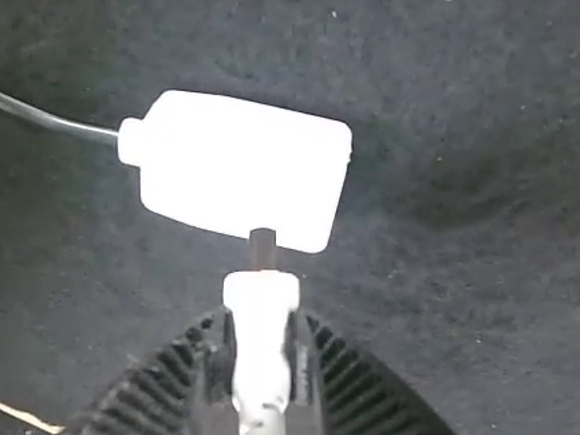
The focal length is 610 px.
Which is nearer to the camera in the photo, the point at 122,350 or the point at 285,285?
the point at 285,285

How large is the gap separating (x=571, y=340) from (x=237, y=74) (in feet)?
0.418

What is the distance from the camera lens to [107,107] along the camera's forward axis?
15.7 centimetres

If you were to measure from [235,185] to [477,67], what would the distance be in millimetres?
62

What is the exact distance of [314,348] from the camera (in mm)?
118

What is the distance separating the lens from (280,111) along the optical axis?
150 millimetres

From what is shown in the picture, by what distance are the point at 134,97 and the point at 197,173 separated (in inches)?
1.04

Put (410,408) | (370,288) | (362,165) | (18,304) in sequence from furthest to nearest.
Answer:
1. (18,304)
2. (370,288)
3. (362,165)
4. (410,408)

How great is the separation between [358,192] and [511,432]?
118 millimetres

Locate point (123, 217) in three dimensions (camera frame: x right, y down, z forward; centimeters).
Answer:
(-4.8, 0.0, 17.7)

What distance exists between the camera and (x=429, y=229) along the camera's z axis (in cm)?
16.6

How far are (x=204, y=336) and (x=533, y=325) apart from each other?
0.363 feet

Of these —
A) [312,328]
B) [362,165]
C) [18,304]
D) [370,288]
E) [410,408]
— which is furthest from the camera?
[18,304]

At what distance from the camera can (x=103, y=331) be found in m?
0.210

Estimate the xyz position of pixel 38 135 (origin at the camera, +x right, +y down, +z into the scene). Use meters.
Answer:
(-0.067, -0.022, 0.165)

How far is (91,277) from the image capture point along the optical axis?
7.65 inches

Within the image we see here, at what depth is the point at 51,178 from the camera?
0.172 m

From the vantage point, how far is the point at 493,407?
0.209m

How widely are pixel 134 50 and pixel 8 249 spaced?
0.084 m

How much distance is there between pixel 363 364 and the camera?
11.1 cm

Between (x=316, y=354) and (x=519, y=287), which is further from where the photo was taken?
(x=519, y=287)

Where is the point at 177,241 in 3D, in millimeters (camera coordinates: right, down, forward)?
(-33, 7, 181)

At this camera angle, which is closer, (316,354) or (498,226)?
(316,354)
